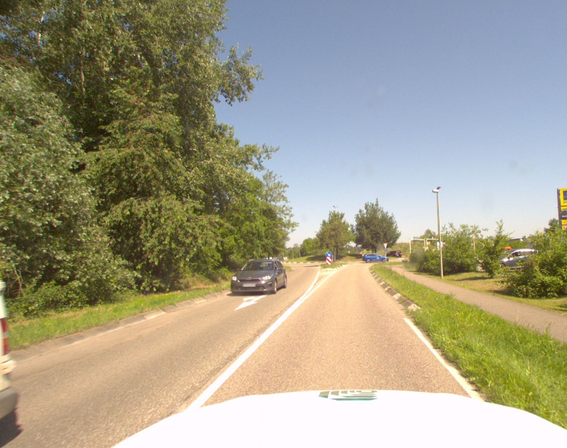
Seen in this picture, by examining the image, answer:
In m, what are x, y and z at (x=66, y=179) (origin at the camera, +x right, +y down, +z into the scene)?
(-6.17, -1.21, 11.85)

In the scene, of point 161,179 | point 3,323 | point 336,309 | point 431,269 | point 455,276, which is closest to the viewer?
point 3,323

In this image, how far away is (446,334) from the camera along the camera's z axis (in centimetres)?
579

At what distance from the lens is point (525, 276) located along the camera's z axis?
1258 centimetres

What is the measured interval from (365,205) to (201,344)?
68715 mm

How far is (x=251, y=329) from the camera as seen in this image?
7582 millimetres

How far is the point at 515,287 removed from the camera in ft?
40.2

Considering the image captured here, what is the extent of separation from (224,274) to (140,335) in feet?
63.6

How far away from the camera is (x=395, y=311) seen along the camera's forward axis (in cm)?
904

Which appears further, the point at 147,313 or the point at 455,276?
the point at 455,276

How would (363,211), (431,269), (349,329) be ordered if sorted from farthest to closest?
(363,211) > (431,269) > (349,329)

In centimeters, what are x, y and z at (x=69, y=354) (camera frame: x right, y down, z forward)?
(-199, 124, 372)

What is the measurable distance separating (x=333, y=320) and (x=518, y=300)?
727 centimetres

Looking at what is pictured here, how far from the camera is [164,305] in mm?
10935

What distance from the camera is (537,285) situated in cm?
1216

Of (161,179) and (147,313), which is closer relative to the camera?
(147,313)

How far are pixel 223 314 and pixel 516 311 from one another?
7.97m

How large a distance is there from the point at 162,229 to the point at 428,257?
2504 cm

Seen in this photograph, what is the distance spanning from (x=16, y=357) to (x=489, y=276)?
22.0 m

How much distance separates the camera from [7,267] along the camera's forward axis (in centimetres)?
334

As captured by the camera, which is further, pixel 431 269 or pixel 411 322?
pixel 431 269

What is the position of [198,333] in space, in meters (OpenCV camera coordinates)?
(-1.63, 2.19, 7.44)

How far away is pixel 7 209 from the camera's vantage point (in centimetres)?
351
